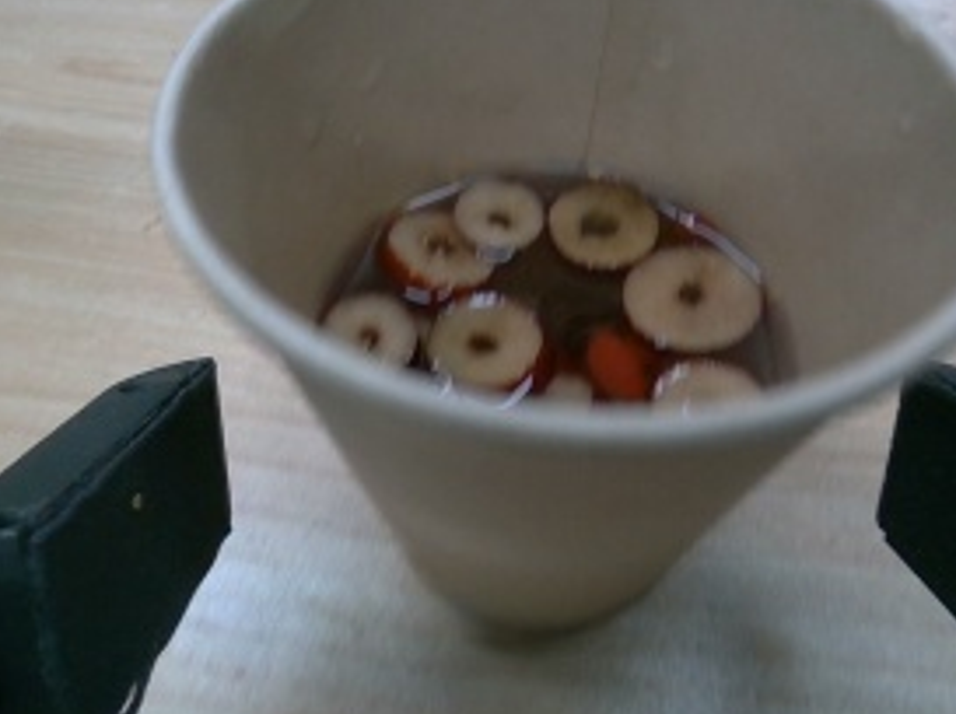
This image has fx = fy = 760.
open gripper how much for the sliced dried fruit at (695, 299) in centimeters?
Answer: Measured across, the sliced dried fruit at (695, 299) comes to 1.8 centimeters.
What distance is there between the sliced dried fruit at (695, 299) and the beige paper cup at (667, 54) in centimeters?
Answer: Measured point to point, the sliced dried fruit at (695, 299) and the beige paper cup at (667, 54) are 3.3 centimeters apart.
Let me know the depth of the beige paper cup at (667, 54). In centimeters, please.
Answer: The beige paper cup at (667, 54) is at a depth of 10.3 centimeters.
